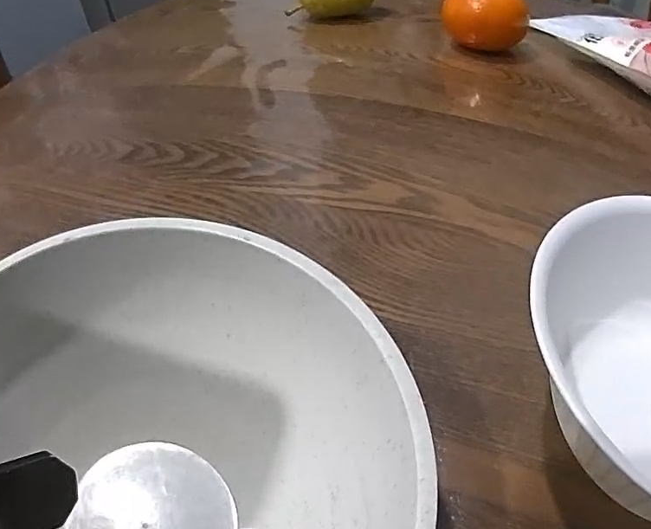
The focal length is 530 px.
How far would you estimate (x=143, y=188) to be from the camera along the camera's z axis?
0.863ft

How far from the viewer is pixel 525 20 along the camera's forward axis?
0.327m

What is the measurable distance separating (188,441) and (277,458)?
31 millimetres

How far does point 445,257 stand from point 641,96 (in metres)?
0.230

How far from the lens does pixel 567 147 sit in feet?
0.851

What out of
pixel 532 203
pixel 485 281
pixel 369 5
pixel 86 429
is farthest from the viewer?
pixel 369 5

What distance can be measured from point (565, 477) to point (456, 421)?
0.038m

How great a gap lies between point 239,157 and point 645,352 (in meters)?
0.206

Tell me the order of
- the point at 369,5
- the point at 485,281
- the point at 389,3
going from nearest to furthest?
the point at 485,281
the point at 369,5
the point at 389,3

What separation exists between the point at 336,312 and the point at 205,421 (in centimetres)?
5.4

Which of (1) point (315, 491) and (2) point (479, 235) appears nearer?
(1) point (315, 491)

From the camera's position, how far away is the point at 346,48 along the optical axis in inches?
14.49

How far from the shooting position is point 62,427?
140 millimetres

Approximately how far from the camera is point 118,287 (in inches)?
5.66

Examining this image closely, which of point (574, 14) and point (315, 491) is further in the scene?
point (574, 14)

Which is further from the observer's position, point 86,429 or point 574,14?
point 574,14

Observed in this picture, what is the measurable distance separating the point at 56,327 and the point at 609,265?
171 mm

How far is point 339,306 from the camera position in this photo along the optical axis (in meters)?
0.123

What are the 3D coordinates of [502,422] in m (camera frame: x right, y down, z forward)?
(0.055, 0.047, 0.153)

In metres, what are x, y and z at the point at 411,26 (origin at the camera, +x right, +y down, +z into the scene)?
(0.065, -0.194, 0.394)

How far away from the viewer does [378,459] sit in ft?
0.355

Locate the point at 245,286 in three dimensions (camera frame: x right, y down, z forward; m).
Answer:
(-0.021, 0.005, 0.139)

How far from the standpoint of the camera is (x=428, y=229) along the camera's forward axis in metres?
0.217
